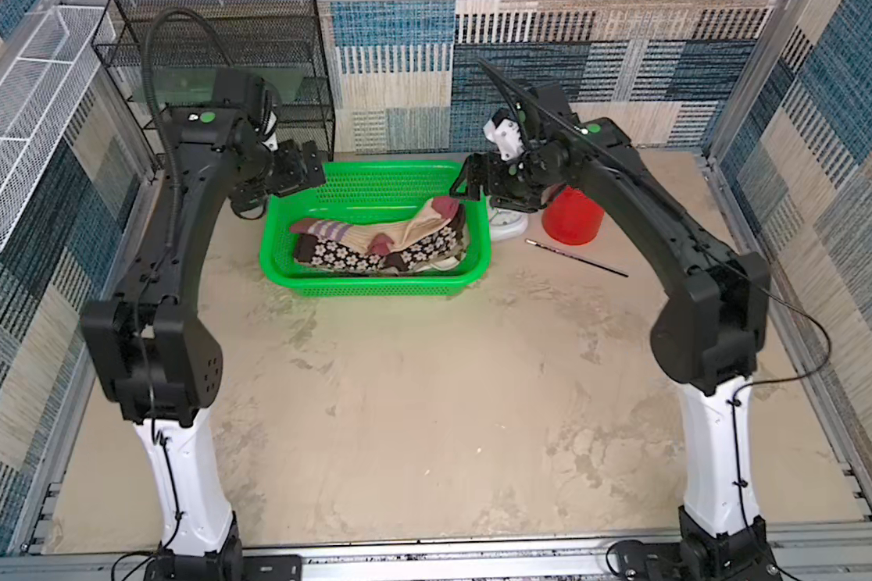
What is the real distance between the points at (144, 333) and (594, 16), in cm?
87.2
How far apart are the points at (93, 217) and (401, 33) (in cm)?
64.4
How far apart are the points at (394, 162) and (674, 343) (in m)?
0.77
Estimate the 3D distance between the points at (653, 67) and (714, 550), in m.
0.81
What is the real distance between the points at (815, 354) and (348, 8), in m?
0.97
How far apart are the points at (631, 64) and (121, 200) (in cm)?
101.9
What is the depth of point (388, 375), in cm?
94.2
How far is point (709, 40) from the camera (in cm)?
107.2
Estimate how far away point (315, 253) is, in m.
1.03
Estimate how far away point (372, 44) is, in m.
1.07
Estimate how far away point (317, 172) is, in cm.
80.3
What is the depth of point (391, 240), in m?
1.01
